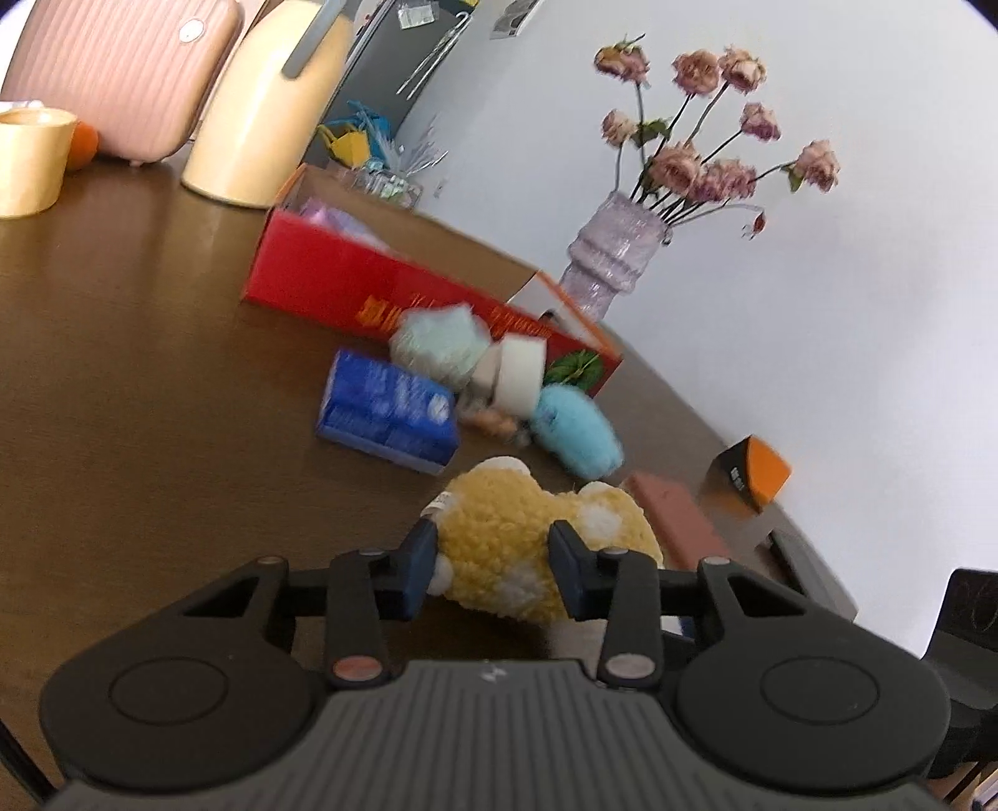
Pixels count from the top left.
<question>How far away does the red cardboard box sit from the point where this was shot?</question>
<answer>~29 centimetres</answer>
<question>Length of the light blue plush at [569, 423] (longest side)?</question>
<answer>~8 centimetres</answer>
